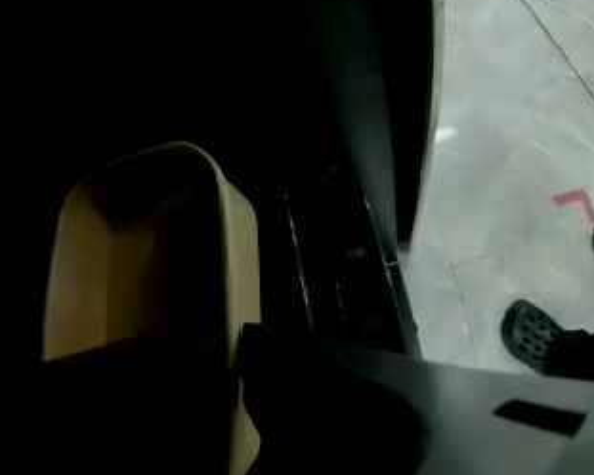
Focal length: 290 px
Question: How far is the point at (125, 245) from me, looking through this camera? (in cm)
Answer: It's roughly 14.4 centimeters from the lens.

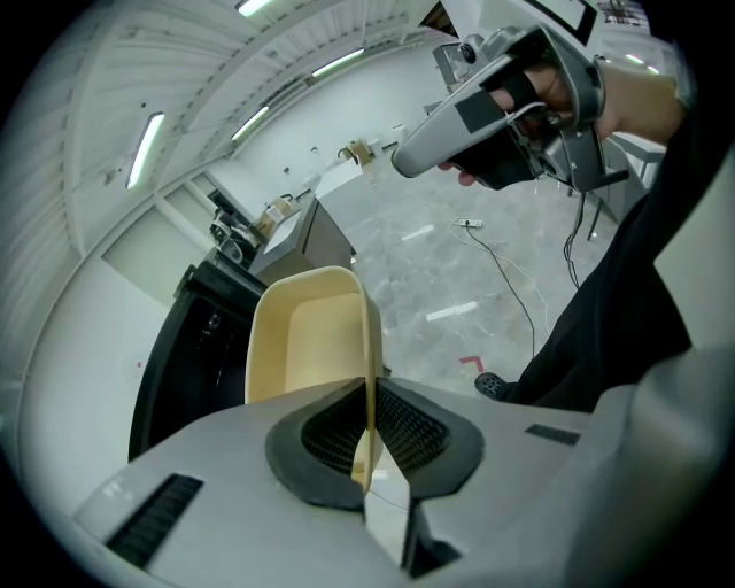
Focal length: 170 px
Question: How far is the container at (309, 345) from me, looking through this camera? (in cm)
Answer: It's roughly 14.8 centimeters from the lens.

